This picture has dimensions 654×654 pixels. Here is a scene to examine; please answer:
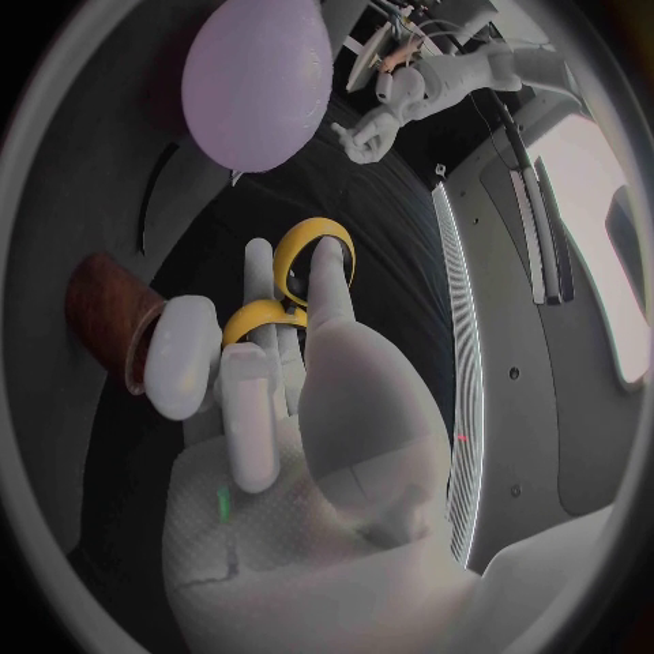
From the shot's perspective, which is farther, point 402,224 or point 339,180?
point 402,224

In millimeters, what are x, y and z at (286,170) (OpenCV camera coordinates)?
(-189, -665, 840)

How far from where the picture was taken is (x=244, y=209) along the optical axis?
66.8 cm

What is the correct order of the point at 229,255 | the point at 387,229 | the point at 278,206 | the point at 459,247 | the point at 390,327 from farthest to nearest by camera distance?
the point at 459,247 → the point at 387,229 → the point at 390,327 → the point at 278,206 → the point at 229,255

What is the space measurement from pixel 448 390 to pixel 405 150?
253.3cm

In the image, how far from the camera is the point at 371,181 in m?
1.28

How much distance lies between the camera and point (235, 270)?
0.60 m

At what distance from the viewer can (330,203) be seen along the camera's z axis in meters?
0.94

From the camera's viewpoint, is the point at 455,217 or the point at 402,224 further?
the point at 455,217

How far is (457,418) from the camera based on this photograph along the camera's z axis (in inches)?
42.82

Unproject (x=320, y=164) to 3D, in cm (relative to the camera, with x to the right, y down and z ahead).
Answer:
(-0.8, -83.3, 100.6)

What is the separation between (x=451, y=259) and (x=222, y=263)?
2.03 meters

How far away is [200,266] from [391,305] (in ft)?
3.10

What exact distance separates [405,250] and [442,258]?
0.77 metres

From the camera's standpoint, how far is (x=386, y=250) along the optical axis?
111.7 cm

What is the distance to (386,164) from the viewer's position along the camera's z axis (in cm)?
159.6

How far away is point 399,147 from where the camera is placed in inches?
78.07
